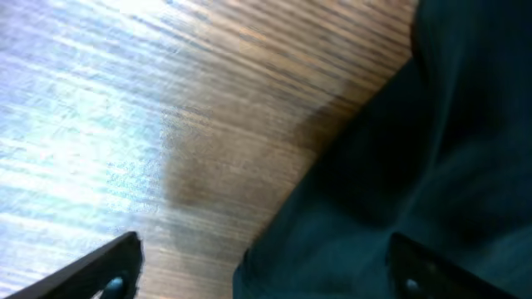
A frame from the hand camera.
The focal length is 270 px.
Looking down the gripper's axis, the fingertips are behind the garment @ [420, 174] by 2.4 cm.
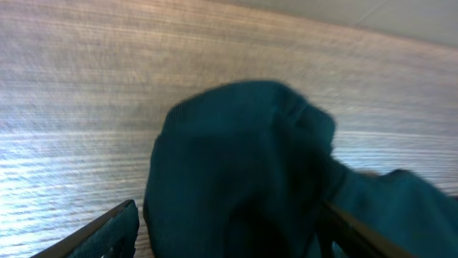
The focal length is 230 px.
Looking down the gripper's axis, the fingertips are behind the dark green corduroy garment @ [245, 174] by 4.1 cm.
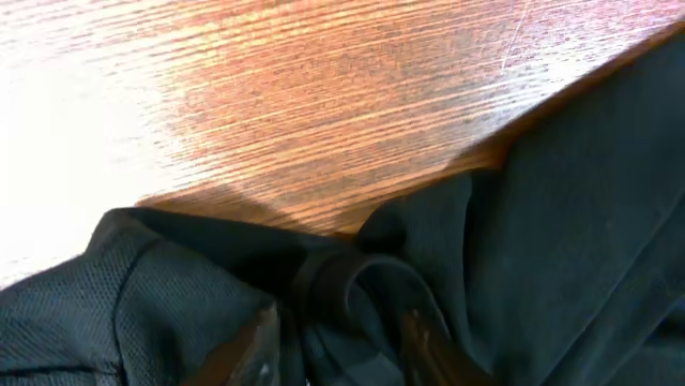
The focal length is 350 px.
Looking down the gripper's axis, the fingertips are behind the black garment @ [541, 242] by 2.9 cm.
